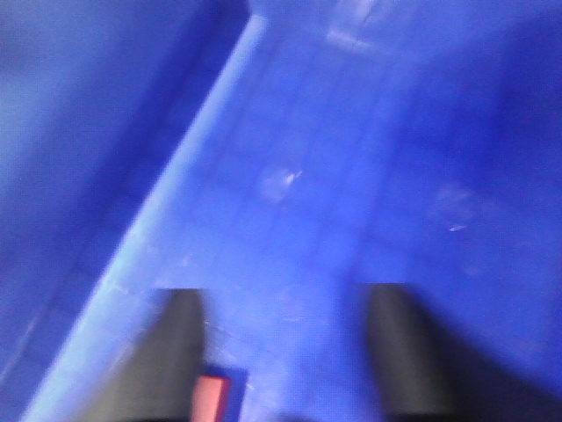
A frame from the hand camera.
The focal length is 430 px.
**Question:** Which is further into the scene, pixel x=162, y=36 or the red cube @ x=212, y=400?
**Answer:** pixel x=162, y=36

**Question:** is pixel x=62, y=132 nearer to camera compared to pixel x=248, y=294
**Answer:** Yes

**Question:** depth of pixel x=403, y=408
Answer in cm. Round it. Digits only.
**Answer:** 8

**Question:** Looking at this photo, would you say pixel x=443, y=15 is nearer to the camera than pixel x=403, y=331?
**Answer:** No

